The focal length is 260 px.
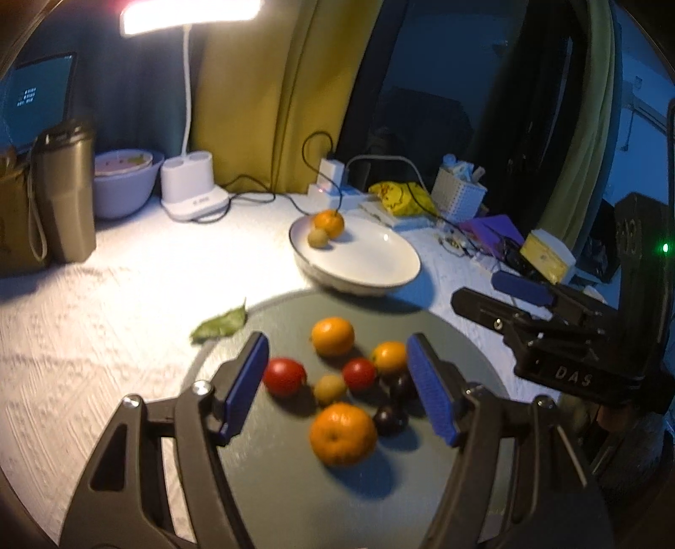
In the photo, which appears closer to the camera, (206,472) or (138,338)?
(206,472)

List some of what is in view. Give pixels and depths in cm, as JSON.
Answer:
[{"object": "dark round tray", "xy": [295, 486], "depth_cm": 12.4}, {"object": "loose leaf", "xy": [220, 323], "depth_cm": 21.1}, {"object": "white plate", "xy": [380, 261], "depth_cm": 35.4}, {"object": "small green fruit", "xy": [330, 389], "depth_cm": 17.1}]

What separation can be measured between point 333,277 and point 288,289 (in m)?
0.052

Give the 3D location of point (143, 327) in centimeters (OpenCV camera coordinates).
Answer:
(-17.1, 4.8, 18.1)

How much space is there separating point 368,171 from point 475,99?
56.5 centimetres

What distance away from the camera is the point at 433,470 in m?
0.146

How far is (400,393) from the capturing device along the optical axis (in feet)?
0.601

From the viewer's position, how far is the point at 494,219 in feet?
1.779

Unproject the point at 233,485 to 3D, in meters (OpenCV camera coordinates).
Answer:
(-0.065, 0.134, 0.113)

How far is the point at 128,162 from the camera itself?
28.8 centimetres

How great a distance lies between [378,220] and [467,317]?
347mm

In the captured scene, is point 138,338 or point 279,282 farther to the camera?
point 279,282

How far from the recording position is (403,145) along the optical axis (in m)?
0.630

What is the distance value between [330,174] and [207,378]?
1.279 feet

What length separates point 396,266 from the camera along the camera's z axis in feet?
1.139

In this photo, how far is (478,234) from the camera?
47.1 centimetres

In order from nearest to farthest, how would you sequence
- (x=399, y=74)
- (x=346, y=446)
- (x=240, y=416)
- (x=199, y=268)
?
1. (x=240, y=416)
2. (x=346, y=446)
3. (x=199, y=268)
4. (x=399, y=74)

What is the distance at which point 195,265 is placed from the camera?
0.263 m
